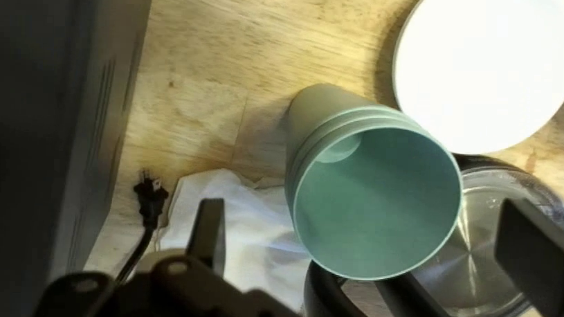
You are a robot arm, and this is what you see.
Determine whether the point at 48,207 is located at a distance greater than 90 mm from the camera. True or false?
True
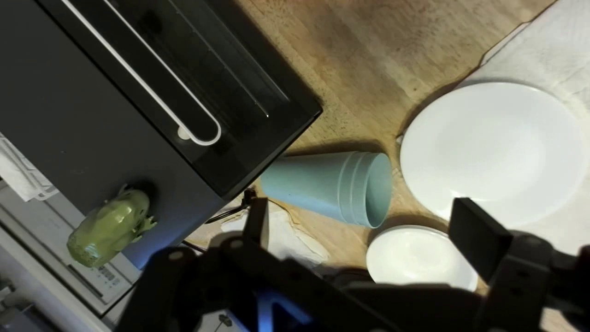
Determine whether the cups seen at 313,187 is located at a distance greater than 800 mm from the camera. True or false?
False
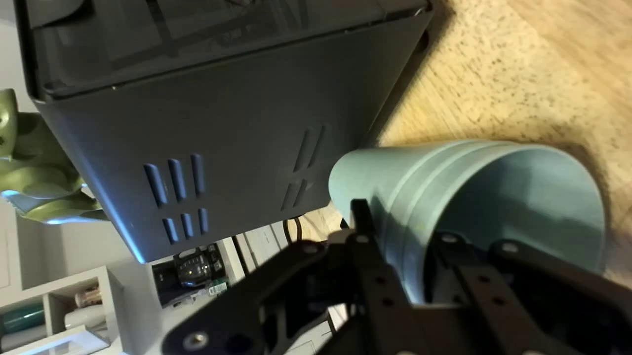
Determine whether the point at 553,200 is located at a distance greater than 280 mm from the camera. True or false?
False
